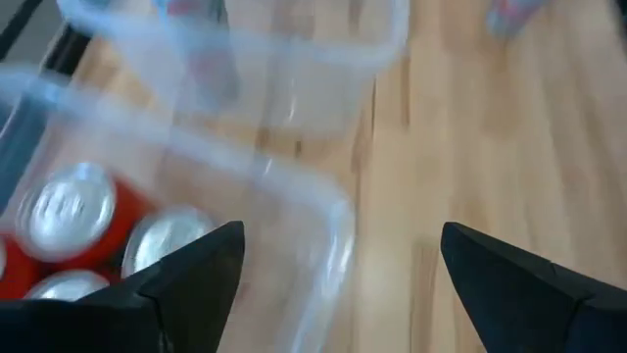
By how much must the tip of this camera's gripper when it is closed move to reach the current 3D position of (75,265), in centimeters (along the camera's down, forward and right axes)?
(3.3, 8.1, -15.6)

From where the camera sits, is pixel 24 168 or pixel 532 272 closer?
pixel 532 272

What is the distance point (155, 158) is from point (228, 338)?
0.656 feet

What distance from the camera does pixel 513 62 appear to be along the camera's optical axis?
0.444 metres

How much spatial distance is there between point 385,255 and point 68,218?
0.263m

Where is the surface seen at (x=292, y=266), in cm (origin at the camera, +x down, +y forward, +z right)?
(8.5, 31.1, -2.3)

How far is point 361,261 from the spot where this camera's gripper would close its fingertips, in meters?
0.221

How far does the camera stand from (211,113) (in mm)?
369

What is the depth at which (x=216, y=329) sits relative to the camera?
8.4 centimetres

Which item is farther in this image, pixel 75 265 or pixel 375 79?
pixel 375 79

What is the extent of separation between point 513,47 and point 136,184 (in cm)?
52.8

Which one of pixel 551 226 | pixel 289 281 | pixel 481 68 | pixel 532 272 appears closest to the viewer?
pixel 532 272

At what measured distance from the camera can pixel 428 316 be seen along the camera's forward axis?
0.996 feet

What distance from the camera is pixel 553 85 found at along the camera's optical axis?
0.432 metres

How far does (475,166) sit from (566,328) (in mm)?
345

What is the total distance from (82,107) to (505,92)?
52.3cm

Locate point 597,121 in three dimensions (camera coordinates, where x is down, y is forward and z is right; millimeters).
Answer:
(-77, 414, 371)

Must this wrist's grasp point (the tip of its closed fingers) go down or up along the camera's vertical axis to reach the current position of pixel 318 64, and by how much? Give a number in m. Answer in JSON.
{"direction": "up", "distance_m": 0.103}

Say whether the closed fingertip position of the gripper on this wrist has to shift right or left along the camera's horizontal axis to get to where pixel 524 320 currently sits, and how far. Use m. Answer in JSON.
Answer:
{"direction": "right", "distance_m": 0.037}

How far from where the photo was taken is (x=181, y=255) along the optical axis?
0.257ft

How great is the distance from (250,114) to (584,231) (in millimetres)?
401

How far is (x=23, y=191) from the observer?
314 millimetres

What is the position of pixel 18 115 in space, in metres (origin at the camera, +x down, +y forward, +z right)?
(-0.069, 0.334, -0.317)

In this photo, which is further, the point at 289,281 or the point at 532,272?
the point at 289,281

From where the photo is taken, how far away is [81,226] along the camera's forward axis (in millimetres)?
187

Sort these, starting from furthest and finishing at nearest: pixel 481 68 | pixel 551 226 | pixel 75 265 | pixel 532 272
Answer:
pixel 481 68 → pixel 551 226 → pixel 75 265 → pixel 532 272

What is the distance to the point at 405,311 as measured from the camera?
0.995 ft
